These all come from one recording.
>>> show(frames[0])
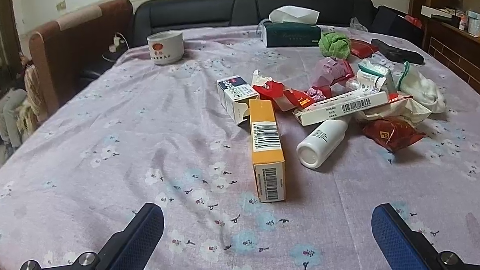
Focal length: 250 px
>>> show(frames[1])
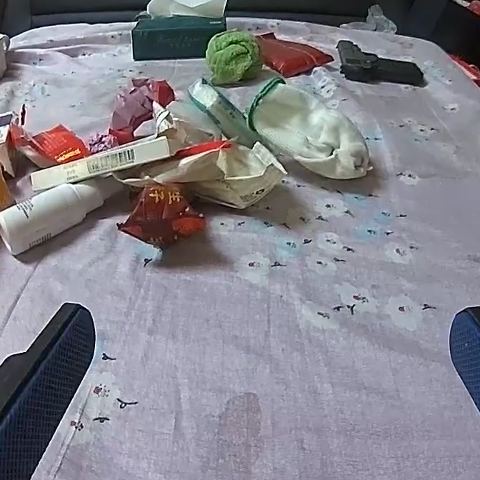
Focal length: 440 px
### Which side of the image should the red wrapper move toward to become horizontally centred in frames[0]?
left

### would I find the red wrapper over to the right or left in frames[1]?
left

